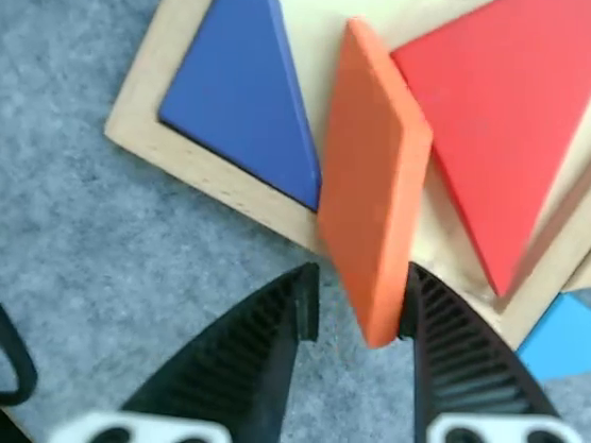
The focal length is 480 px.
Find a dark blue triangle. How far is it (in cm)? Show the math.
Location: (239, 87)
Edges: (163, 101), (295, 69)
Size in the image = sqrt((295 - 163)^2 + (101 - 69)^2) = 136 px
True size ≈ 3.2 cm
Distance from the camera = focal length * true size / size in the image = 480 * 3.2 / 136 = 11.3 cm
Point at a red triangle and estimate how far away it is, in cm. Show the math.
Location: (521, 114)
Edges: (413, 41), (582, 114)
Size in the image = sqrt((582 - 413)^2 + (114 - 41)^2) = 184 px
True size ≈ 4.4 cm
Distance from the camera = focal length * true size / size in the image = 480 * 4.4 / 184 = 11.5 cm
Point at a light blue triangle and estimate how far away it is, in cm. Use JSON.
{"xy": [579, 337], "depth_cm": 12.7}
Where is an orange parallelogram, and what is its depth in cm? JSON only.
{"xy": [372, 200], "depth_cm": 9.9}
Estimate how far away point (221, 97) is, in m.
0.11
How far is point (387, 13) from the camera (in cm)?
11.5
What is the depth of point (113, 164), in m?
0.12
